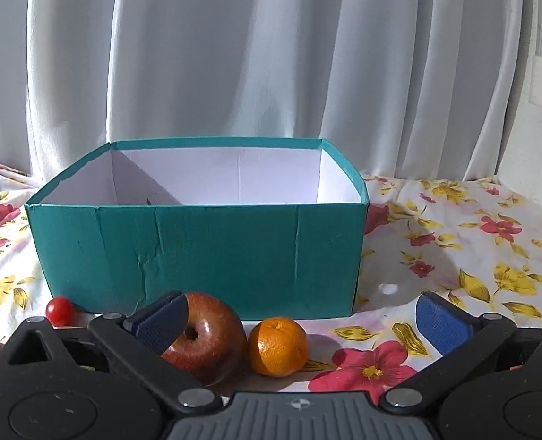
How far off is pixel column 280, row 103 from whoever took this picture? Looks like 53.2 centimeters.
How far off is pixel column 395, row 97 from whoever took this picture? Looks like 52.9 centimeters.
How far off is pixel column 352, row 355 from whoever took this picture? Looks like 25.9 centimeters.
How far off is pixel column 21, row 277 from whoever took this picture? Looks like 31.9 centimeters.
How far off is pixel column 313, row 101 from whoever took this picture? Looks like 53.8 centimeters.
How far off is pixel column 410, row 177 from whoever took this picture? Looks like 61.6 centimeters.
